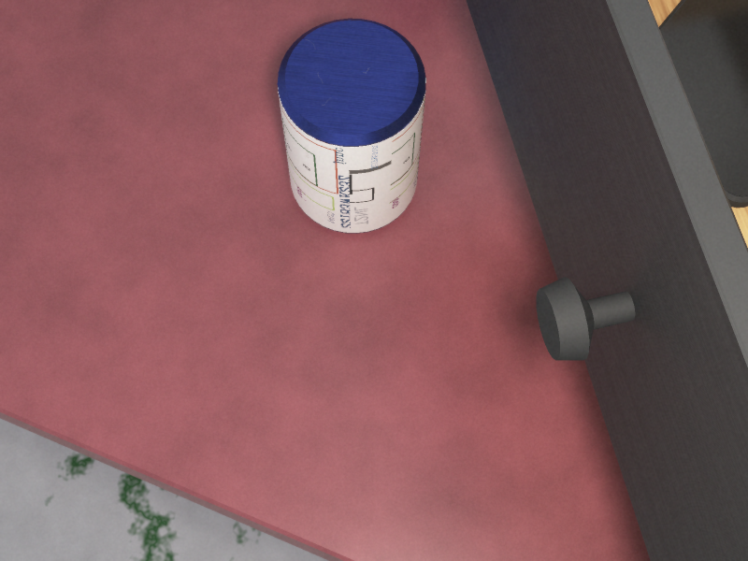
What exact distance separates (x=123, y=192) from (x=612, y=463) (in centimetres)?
31.5

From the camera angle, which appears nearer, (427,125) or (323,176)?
(323,176)

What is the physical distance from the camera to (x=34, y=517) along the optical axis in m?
1.438

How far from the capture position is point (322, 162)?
555 mm

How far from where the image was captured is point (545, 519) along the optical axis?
57.1cm

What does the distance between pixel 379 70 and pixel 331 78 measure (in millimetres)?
24

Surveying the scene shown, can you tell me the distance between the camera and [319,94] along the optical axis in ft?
1.768

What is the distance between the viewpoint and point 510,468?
58.1cm

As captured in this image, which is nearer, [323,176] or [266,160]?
[323,176]

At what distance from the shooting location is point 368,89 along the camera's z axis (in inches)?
21.27

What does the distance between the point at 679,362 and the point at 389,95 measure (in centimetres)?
25.5

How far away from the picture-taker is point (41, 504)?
4.739ft

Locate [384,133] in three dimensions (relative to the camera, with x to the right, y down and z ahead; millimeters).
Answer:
(5, -71, 533)

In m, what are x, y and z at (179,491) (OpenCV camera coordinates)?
(-0.104, 0.112, 0.584)

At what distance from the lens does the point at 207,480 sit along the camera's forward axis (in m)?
0.578

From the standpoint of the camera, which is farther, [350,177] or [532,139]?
[350,177]

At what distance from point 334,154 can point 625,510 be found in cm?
23.9

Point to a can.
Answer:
(352, 122)
